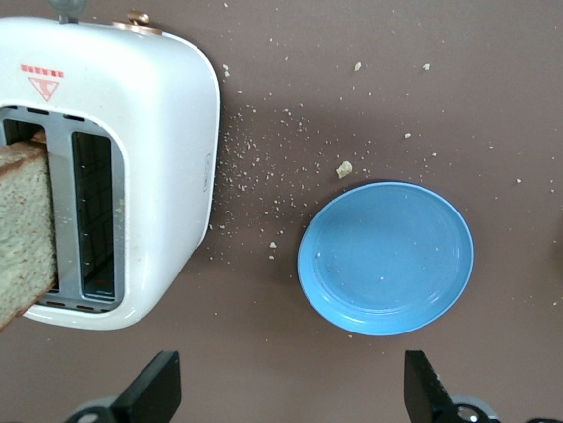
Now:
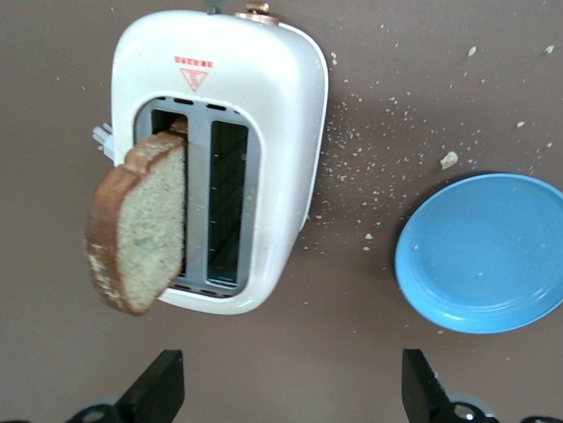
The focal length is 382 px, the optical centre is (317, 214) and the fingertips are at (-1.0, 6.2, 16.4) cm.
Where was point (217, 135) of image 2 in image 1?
[87, 146]
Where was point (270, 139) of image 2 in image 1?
[132, 150]
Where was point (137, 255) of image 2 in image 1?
out of view
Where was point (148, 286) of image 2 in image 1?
[3, 305]
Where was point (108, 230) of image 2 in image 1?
out of view
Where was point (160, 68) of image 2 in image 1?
[6, 76]
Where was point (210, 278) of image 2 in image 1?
[87, 293]
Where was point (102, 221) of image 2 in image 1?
out of view
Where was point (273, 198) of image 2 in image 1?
[142, 209]
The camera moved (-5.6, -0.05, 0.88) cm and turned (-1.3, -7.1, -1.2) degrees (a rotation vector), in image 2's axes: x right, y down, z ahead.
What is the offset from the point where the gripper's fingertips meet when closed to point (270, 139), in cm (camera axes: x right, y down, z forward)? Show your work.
In image 1: (132, 150)
Lens distortion: small
Corrected for the turn = (132, 150) rotated by (1.3, 7.1, 1.2) degrees = (188, 141)
Disparity in x = 188 - 270 = -82 px
Pixels from centre = 188 - 317 = -129 px
Depth = (focal length × move right - pixels from centre × move ahead) / disparity = (382 × (-5.6) - (-129) × 0.88) / (-82) = (-2139.2 - (-113.52)) / (-82) = -2025.68 / (-82) = 24.7 cm
Right of the camera = (x - centre x) × depth / focal length = (270 - 317) × 24.7 / 382 = -3.0 cm
Down from the camera = (y - centre y) × depth / focal length = (139 - 214) × 24.7 / 382 = -4.8 cm
Offset = (right, down, depth) - fingertips = (-3.0, -4.8, 24.7) - (-1.0, 6.2, 16.4) = (-2.0, -11.0, 8.3) cm
Between the fingers? no
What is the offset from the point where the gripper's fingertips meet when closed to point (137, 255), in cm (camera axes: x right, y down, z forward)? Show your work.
In image 1: out of view, so can't triangulate
Depth ≈ 23.0 cm
Right of the camera = (x - centre x) × depth / focal length = (137 - 317) × 23.0 / 382 = -10.8 cm
Down from the camera = (y - centre y) × depth / focal length = (255 - 214) × 23.0 / 382 = 2.5 cm
Offset = (right, down, depth) - fingertips = (-10.8, 2.5, 23.0) - (-1.0, 6.2, 16.4) = (-9.8, -3.7, 6.6) cm
Between the fingers? no
